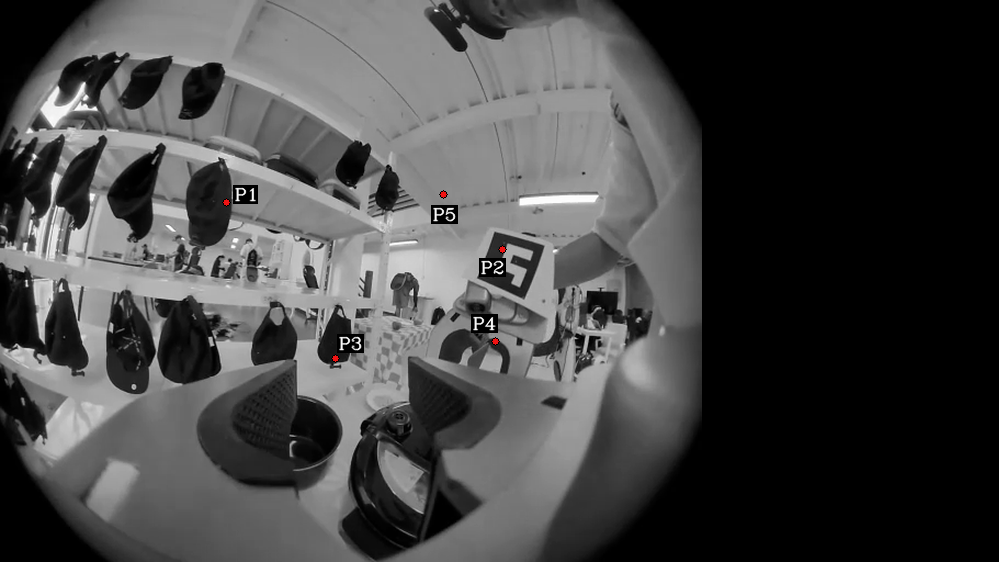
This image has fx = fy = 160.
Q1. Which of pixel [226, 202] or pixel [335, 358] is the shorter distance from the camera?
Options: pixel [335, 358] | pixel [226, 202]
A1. pixel [226, 202]

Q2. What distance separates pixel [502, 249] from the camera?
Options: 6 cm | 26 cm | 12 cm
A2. 12 cm

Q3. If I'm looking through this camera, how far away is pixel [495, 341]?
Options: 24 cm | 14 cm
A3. 14 cm

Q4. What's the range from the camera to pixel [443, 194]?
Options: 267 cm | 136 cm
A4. 267 cm

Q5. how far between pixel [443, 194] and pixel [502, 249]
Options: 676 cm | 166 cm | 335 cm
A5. 335 cm

